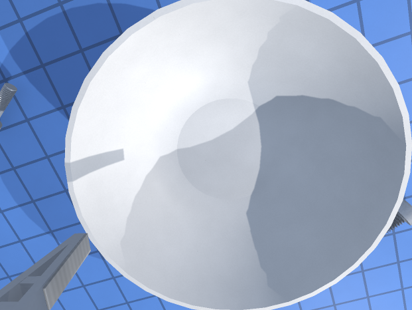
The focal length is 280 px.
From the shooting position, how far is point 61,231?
23.3cm

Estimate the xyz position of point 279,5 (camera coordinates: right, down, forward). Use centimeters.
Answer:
(3.3, -6.7, 12.7)

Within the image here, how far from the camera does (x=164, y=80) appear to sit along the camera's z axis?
0.173m

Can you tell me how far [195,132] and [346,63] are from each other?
101 mm

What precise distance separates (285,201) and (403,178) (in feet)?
0.255

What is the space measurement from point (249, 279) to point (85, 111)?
0.149m

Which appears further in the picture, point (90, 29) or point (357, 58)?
point (90, 29)

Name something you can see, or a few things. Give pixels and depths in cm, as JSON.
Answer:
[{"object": "bowl", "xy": [238, 152], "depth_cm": 20.3}, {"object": "bolt", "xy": [3, 102], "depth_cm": 18.9}]

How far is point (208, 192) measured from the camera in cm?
21.3

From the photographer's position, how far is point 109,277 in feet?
0.809

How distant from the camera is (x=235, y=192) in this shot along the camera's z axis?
21.3cm

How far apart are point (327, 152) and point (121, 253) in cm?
14.8

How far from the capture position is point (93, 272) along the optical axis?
0.804 feet

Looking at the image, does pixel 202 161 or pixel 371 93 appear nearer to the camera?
pixel 371 93

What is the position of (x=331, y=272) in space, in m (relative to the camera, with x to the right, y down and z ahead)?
(0.077, 0.073, 0.174)

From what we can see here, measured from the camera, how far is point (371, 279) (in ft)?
0.787

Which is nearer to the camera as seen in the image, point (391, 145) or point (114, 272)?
point (391, 145)

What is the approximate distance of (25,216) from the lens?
229 mm
